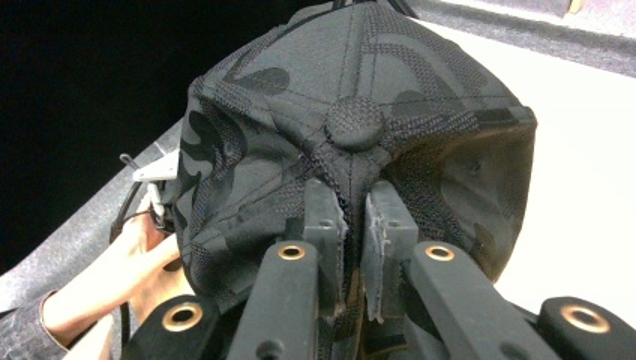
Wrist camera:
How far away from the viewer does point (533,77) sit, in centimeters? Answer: 40.1 centimetres
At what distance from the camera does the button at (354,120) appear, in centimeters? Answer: 9.3 centimetres
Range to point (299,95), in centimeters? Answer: 11.1 centimetres
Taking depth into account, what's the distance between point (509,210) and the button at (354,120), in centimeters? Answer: 9.3 centimetres
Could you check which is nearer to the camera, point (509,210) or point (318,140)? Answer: Point (318,140)
